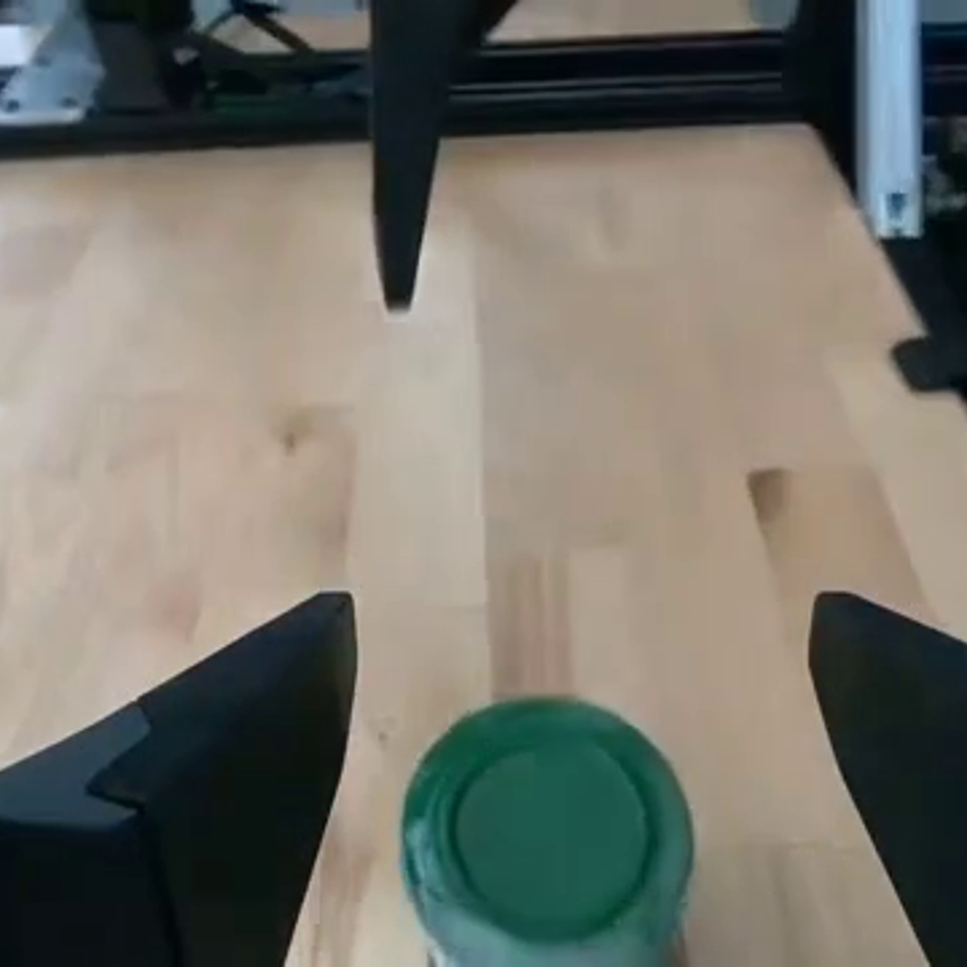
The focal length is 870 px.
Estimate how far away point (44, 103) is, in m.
0.468
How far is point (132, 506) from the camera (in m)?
0.313
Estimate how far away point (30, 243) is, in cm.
42.3
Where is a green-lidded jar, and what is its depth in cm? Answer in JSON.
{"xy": [549, 834], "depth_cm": 13.0}
